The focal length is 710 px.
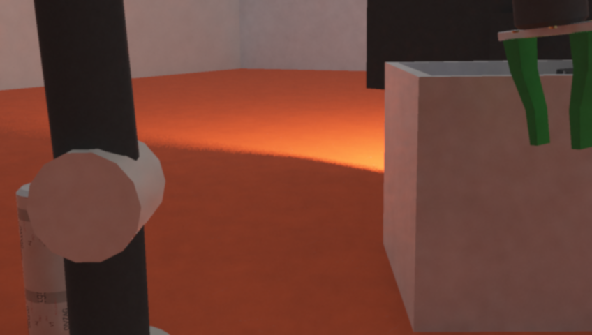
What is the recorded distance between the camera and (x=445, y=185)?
1.931ft

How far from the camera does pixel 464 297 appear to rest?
607mm

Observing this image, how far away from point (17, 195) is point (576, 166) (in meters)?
0.458

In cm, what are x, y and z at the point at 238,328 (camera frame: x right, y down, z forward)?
(-5.1, 14.2, 62.6)

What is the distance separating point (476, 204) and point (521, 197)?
38mm

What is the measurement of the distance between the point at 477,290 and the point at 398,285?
0.126m

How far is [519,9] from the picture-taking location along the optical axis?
46.0 centimetres

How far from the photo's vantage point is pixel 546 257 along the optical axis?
1.965 feet

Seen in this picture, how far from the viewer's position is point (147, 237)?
2.969ft

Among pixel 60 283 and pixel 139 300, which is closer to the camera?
pixel 139 300

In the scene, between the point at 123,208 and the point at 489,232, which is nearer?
the point at 123,208

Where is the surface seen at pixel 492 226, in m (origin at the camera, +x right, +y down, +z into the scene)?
(0.165, 0.050, 0.595)

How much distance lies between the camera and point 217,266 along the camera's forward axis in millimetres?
792

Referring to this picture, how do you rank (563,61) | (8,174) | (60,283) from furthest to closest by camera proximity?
1. (8,174)
2. (563,61)
3. (60,283)

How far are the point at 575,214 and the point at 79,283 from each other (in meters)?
0.398

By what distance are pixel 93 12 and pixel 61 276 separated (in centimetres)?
24.1

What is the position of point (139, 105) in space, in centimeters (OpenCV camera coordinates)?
(-56.0, -22.4, 253.9)

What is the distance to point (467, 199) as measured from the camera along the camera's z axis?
23.25 inches

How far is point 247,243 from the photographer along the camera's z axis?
87.3cm

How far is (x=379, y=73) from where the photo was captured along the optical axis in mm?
1323

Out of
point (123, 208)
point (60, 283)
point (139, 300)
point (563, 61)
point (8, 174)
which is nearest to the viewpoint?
point (123, 208)

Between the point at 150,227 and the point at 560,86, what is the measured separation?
0.579 metres

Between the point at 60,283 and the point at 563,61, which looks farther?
the point at 563,61
